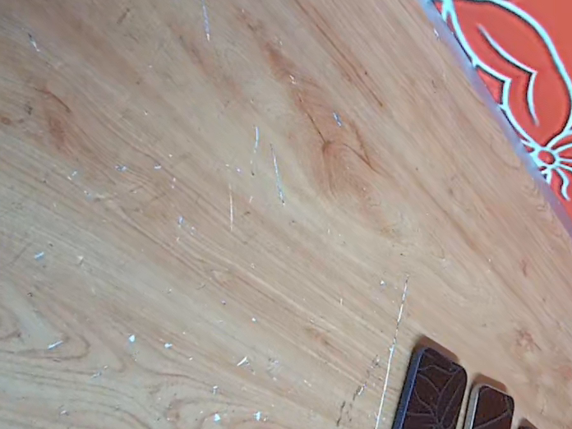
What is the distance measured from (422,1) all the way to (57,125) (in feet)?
1.01

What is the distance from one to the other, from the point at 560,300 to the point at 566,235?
0.240ft

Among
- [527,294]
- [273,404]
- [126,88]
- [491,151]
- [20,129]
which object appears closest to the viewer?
[20,129]

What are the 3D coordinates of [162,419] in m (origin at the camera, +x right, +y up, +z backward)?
(-0.059, -0.098, -0.292)

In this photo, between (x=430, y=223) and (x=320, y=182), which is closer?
(x=320, y=182)

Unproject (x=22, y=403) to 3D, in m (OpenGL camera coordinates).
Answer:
(-0.107, -0.076, -0.258)

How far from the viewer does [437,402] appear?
41.8cm

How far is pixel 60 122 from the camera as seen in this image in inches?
10.97

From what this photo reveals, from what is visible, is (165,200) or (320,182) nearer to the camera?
(165,200)

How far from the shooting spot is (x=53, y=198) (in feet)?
0.90

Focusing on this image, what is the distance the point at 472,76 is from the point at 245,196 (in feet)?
0.92

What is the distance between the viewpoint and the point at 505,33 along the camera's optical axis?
48.0cm

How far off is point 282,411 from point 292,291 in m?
0.07

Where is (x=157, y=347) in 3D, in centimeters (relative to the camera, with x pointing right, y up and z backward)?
(-6.1, -6.4, -29.4)

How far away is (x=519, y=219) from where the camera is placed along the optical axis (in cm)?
53.6

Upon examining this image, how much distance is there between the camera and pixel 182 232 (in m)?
0.31

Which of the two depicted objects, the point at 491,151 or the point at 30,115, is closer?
the point at 30,115

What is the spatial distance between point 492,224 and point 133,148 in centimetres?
34.0

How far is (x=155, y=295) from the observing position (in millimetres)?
297

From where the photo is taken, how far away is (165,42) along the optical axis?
313mm

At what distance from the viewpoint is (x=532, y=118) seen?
54.7 centimetres

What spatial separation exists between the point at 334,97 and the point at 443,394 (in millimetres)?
232

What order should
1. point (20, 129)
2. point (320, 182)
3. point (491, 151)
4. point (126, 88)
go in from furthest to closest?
point (491, 151)
point (320, 182)
point (126, 88)
point (20, 129)
